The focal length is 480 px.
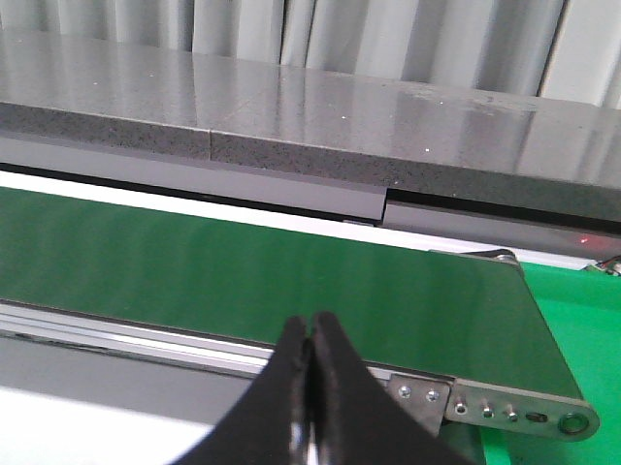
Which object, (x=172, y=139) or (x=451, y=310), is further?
(x=172, y=139)

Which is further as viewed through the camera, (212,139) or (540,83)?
(540,83)

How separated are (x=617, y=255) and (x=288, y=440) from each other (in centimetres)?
63.6

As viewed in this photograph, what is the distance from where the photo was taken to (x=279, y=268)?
1.176 feet

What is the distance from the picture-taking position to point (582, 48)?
102.1cm

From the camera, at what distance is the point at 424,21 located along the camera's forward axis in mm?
1061

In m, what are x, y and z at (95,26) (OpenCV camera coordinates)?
(-0.517, -0.476, 1.178)

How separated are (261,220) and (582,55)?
0.857 metres

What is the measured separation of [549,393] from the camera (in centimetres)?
26.8

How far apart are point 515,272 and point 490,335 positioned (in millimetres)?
97

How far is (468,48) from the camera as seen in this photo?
106.2 centimetres

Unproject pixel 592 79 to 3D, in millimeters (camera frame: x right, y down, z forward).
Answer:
(616, -306, 1042)

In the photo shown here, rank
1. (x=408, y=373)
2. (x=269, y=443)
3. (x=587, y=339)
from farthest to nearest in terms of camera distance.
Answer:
(x=587, y=339), (x=408, y=373), (x=269, y=443)

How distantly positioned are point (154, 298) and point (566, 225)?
49.2cm

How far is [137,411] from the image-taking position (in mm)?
317

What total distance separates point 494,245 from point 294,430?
57.8 centimetres

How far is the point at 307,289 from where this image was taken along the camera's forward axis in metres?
0.337

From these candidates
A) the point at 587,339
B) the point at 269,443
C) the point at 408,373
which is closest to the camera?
the point at 269,443

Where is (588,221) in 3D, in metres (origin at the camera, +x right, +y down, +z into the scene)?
(0.334, 0.000, 0.574)

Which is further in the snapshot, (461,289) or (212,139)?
(212,139)

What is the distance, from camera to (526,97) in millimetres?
1057

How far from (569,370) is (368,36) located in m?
0.975

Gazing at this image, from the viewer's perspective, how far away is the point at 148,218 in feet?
1.341
